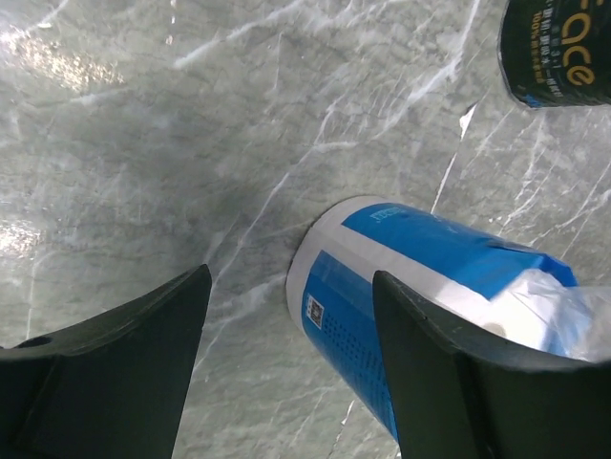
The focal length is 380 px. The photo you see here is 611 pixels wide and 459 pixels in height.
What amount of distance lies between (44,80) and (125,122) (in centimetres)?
3.3

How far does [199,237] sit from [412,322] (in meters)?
0.137

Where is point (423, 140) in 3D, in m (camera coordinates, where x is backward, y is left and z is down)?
(-0.250, -0.080, -0.062)

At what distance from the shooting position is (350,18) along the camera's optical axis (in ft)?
0.667

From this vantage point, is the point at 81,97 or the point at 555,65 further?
the point at 555,65

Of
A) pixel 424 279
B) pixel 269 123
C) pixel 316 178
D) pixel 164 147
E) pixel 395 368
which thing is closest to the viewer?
pixel 395 368

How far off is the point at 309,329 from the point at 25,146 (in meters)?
0.159

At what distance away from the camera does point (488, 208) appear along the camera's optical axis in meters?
0.302

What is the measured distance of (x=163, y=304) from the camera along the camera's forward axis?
10.4 centimetres

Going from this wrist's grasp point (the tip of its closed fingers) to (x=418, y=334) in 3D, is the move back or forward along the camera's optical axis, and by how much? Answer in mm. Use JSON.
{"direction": "back", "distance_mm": 62}

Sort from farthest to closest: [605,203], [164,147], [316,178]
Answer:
[605,203] > [316,178] > [164,147]

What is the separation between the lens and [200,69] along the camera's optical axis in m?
0.176

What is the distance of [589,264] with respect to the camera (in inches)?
16.01

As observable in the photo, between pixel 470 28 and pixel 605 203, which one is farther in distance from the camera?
pixel 605 203

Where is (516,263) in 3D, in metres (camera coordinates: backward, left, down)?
(-0.141, -0.081, 0.012)

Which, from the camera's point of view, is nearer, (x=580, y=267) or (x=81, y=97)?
(x=81, y=97)

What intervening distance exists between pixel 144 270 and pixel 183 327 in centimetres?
8.3

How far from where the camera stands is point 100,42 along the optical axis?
0.513ft

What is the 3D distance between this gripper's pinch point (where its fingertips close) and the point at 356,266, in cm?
4.5

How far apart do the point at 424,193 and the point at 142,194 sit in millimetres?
184

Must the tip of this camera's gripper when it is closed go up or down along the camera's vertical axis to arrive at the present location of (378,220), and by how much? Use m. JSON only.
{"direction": "up", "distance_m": 0.024}

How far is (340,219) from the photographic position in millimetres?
214

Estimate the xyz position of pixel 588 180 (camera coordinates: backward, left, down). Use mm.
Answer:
(-358, -276, -50)

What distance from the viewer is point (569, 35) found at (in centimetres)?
21.7

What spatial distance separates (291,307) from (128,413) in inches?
5.87

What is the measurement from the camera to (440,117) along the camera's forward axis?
0.251m

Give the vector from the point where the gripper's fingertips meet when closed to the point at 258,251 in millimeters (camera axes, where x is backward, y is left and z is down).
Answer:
(-68, 21, -7)
